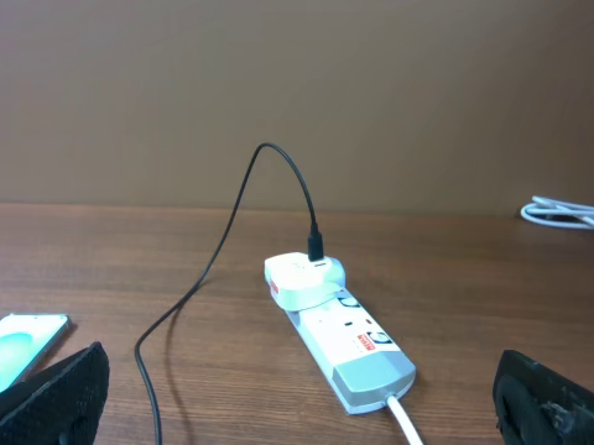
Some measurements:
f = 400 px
Is the phone within a radius of 68cm around the gripper fingertips?
Answer:
yes
